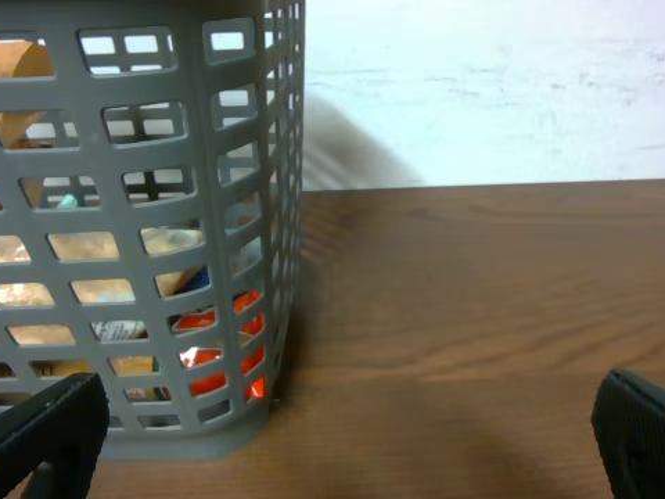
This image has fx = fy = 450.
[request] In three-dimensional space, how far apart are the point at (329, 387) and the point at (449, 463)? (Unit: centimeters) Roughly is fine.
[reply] 10
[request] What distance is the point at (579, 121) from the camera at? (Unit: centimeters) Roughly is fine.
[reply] 57
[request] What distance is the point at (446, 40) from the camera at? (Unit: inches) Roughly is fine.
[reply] 21
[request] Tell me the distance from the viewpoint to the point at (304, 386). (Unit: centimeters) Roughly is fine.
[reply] 32
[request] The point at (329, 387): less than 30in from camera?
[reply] yes
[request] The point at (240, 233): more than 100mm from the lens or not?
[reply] yes
